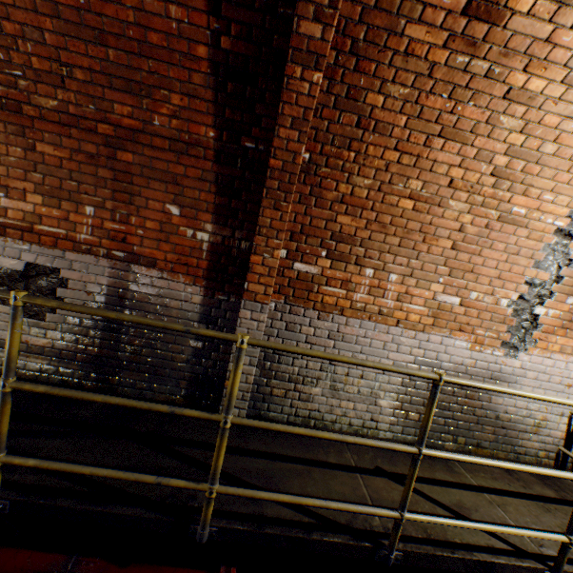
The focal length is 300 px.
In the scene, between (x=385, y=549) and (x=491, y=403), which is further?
(x=491, y=403)

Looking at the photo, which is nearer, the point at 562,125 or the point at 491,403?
the point at 562,125

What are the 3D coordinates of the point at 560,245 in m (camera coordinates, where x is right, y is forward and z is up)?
(2.82, 3.16, 0.42)

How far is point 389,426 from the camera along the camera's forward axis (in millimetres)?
3436

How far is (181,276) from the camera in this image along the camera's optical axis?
122 inches

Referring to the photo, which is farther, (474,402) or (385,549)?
(474,402)

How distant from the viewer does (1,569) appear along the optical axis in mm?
1845

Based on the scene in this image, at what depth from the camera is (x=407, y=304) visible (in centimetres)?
327

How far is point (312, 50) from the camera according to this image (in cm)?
212

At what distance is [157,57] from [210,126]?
59 centimetres

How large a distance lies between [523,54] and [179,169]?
2797 millimetres

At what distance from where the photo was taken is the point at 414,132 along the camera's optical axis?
2.64m

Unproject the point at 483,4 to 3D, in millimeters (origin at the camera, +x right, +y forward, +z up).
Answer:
(1251, 1981, 1793)

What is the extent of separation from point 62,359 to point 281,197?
2.75 meters

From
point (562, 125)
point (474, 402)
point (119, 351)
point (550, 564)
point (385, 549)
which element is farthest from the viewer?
point (474, 402)

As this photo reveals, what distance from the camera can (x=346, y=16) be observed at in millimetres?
2123

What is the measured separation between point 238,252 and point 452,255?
2.22m

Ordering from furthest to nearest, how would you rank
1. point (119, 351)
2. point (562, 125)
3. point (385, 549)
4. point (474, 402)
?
point (474, 402)
point (119, 351)
point (562, 125)
point (385, 549)

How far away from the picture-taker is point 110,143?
2.77m

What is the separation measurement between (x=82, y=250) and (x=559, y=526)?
16.4 feet

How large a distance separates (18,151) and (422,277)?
4051 mm

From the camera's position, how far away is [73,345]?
3.09m

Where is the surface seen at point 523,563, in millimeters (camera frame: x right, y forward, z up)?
(1676, 2113, -1968)
